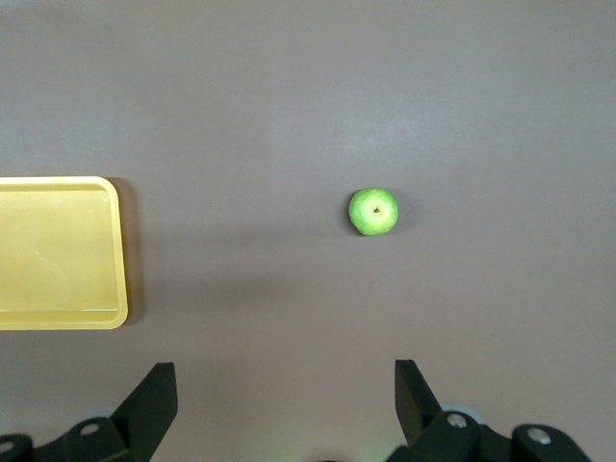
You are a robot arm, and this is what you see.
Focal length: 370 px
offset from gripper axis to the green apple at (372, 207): 0.110 meters right, 0.051 meters up
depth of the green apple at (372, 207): 0.569 meters
